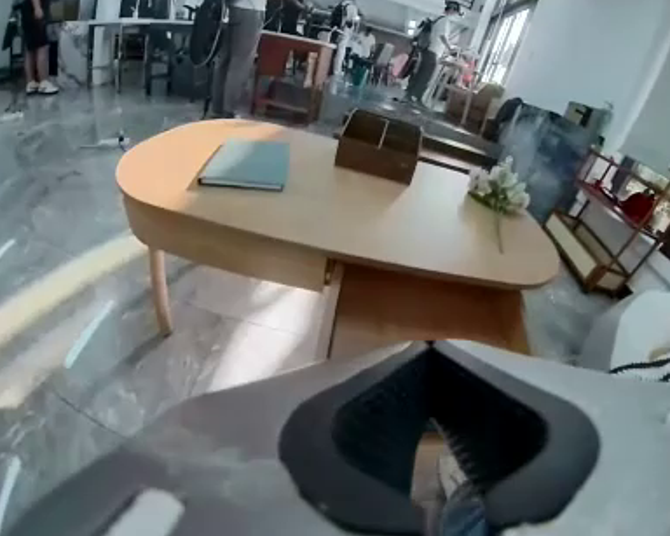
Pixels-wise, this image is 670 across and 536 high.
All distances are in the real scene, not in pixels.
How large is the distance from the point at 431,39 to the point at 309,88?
1.862 m

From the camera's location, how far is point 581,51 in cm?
108.6

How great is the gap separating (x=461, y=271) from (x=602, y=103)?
6.881 ft

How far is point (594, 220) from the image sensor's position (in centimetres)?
117.8

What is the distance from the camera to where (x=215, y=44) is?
4.634 feet

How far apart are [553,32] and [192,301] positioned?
12.169ft

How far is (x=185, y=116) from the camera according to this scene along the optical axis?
77.18 inches

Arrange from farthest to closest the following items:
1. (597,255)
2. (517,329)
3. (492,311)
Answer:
(597,255) → (492,311) → (517,329)

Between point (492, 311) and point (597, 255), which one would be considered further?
point (597, 255)

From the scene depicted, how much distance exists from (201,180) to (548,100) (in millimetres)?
2872

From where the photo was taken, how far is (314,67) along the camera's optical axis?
1.889 m

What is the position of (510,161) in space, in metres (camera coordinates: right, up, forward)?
(0.423, 0.255, 0.511)

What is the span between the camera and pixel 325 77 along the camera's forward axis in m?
2.165

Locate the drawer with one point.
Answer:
(424,313)

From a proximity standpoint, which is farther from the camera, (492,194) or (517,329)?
(492,194)

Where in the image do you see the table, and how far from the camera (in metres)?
[363,219], 0.451 metres

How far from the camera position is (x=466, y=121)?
9.086 ft

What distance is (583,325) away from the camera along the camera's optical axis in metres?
0.838

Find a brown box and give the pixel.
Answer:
(379, 145)

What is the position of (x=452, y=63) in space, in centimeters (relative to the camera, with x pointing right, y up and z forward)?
(136.0, 260.8, 247.5)
